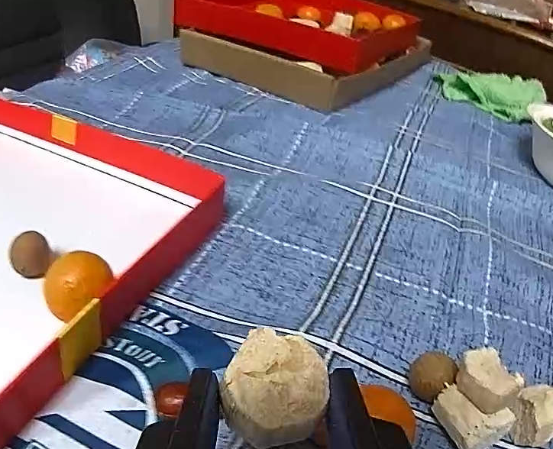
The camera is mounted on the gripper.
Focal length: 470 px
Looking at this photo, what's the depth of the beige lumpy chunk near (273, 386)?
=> approx. 0.109 metres
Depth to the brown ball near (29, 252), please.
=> approx. 0.204 metres
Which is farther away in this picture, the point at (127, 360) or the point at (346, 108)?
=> the point at (346, 108)
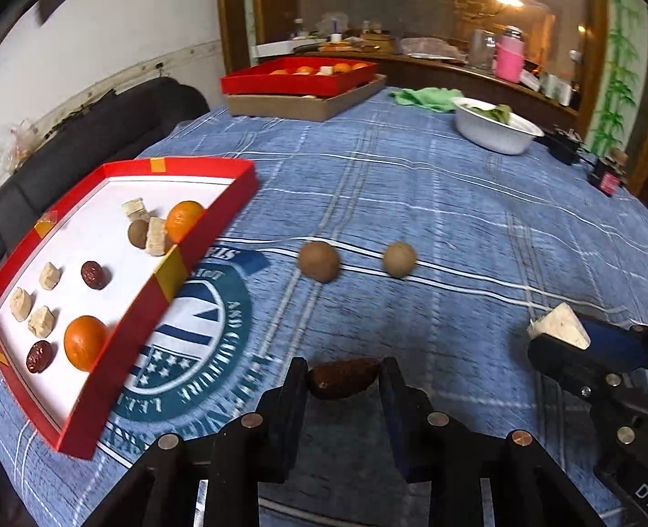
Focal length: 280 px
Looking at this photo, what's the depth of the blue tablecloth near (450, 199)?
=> approx. 0.230 metres
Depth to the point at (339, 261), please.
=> approx. 0.165 metres
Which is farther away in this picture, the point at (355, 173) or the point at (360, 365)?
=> the point at (355, 173)
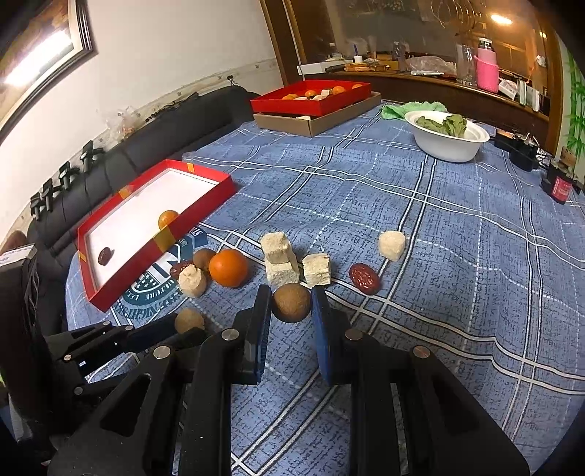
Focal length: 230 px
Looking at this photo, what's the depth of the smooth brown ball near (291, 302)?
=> approx. 0.110 metres
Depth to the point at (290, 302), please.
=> approx. 0.110 metres
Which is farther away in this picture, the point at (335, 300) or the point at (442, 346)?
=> the point at (335, 300)
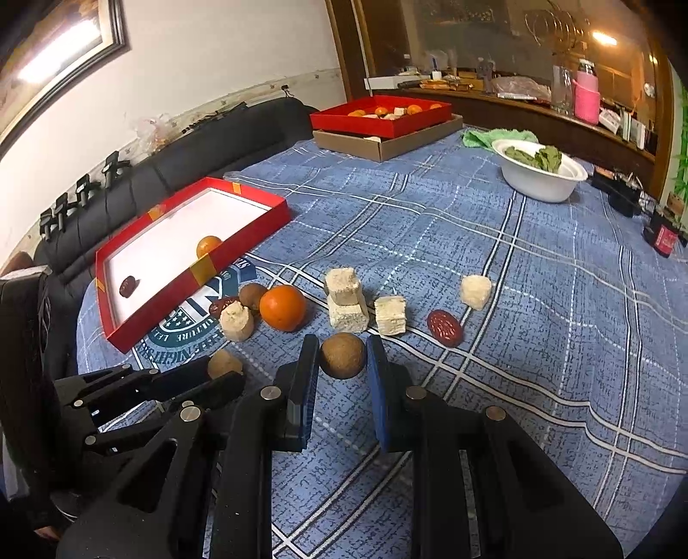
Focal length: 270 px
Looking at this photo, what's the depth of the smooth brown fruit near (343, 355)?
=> approx. 0.111 metres
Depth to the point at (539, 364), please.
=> approx. 0.132 metres
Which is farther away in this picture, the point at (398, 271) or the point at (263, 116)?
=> the point at (263, 116)
